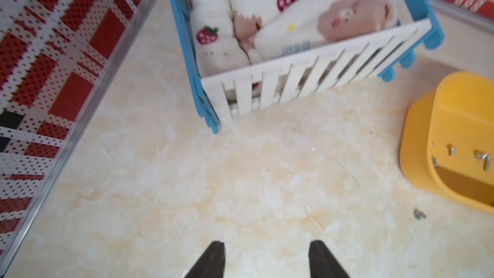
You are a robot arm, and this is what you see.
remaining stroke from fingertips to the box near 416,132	180 millimetres
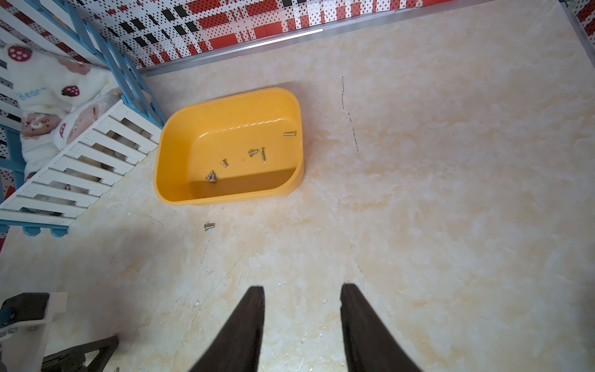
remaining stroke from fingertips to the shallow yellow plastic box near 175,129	308 millimetres
